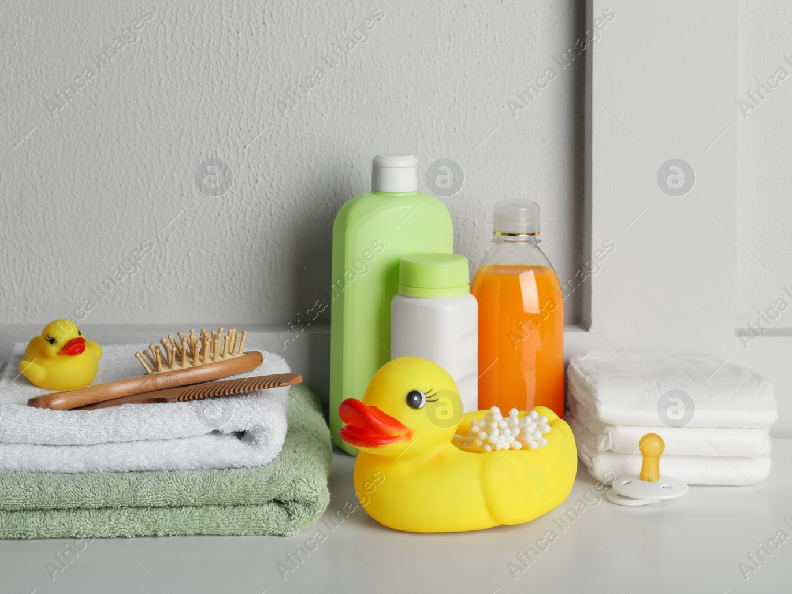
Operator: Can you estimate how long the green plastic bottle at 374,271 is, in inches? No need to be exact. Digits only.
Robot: 8
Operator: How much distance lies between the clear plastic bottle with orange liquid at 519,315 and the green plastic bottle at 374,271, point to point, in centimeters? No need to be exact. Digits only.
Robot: 11
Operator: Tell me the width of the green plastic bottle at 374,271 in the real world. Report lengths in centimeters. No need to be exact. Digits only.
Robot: 9
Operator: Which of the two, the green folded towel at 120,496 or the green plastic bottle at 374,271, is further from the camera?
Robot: green plastic bottle
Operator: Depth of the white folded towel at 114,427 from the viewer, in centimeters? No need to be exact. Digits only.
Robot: 75
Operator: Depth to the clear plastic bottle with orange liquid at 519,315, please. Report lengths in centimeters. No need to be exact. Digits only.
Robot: 86
